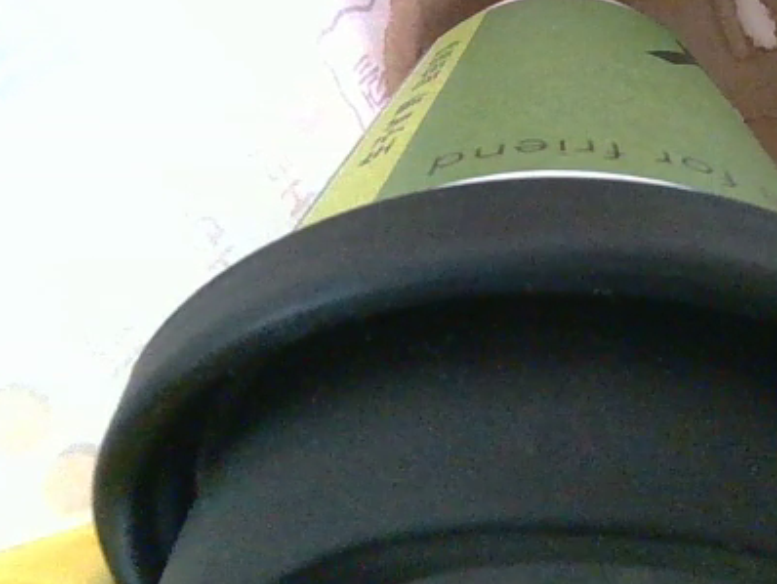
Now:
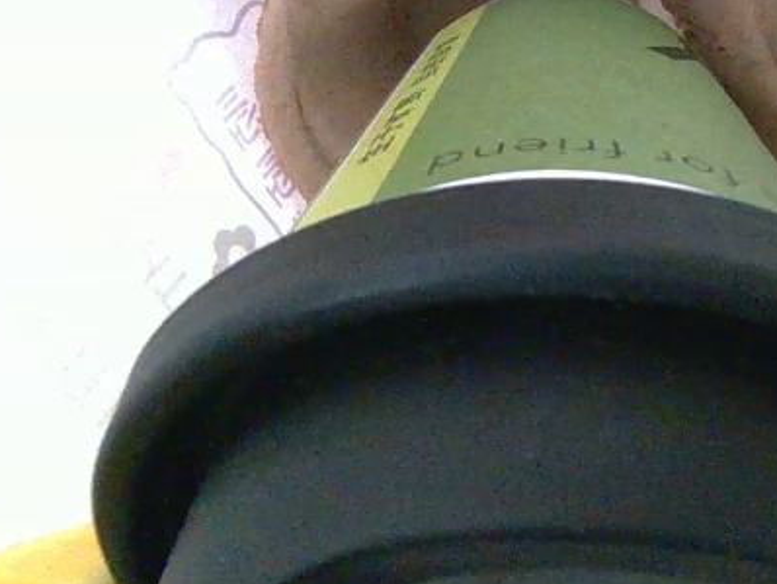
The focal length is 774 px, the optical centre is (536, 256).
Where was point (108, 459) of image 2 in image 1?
on the gripper
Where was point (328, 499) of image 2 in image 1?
on the gripper
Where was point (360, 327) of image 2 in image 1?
on the gripper
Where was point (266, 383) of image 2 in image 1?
on the gripper
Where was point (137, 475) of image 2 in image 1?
on the gripper
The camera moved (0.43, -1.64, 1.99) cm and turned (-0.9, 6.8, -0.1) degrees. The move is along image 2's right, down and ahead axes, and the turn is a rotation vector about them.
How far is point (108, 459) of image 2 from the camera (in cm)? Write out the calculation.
Match in image 1: it moves with the camera, so can't triangulate
Estimated depth ≈ 6.7 cm
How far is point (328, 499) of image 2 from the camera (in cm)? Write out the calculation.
Match in image 1: it moves with the camera, so can't triangulate
Estimated depth ≈ 5.7 cm
